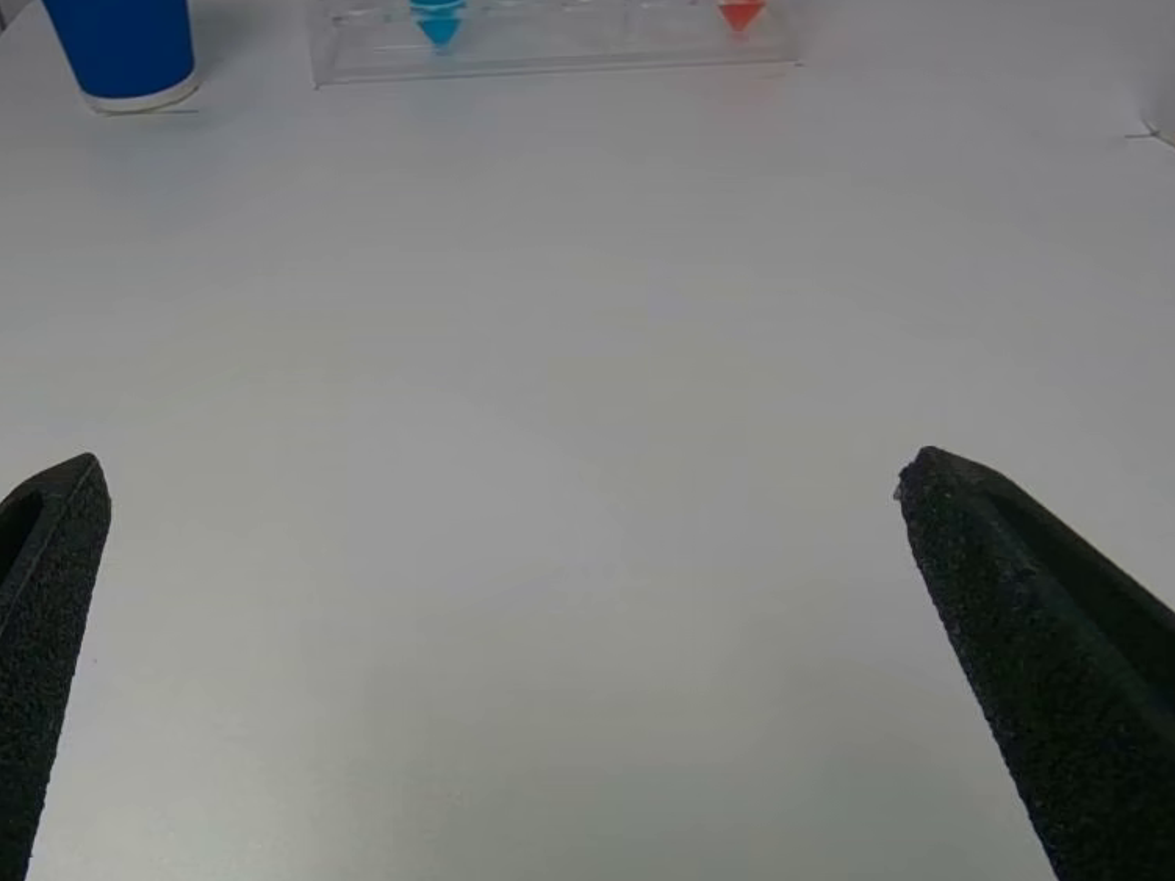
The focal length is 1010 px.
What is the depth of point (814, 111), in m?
0.460
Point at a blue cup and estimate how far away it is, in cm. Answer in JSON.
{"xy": [124, 21], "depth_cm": 46.9}
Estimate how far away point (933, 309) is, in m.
0.356
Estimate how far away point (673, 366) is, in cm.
34.2
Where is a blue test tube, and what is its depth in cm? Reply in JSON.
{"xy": [437, 8], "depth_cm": 50.7}
